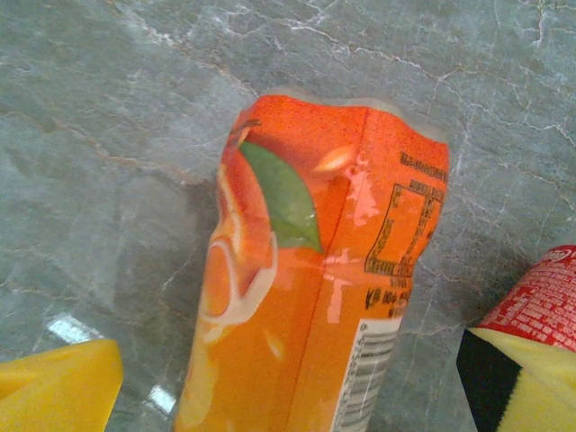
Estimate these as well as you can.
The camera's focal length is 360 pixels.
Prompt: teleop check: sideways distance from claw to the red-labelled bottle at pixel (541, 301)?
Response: For the red-labelled bottle at pixel (541, 301): 8.6 cm to the right.

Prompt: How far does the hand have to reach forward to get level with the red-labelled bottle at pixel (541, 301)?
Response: 2.7 cm in the pointing direction.

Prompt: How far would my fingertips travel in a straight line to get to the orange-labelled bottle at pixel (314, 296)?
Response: Looks like 2.5 cm.

